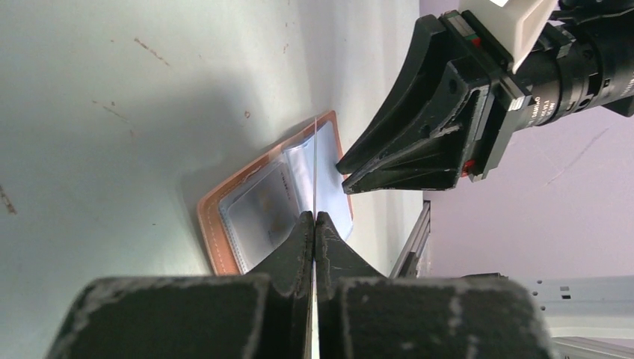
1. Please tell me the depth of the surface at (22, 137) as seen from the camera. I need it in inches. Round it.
3 inches
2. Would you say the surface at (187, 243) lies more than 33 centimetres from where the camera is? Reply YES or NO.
NO
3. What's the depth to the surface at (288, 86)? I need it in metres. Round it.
0.20 metres
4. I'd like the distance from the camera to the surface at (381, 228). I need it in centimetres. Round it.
41 centimetres
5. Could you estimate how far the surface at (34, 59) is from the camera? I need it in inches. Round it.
4 inches
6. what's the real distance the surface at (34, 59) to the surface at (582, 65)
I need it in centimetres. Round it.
25 centimetres
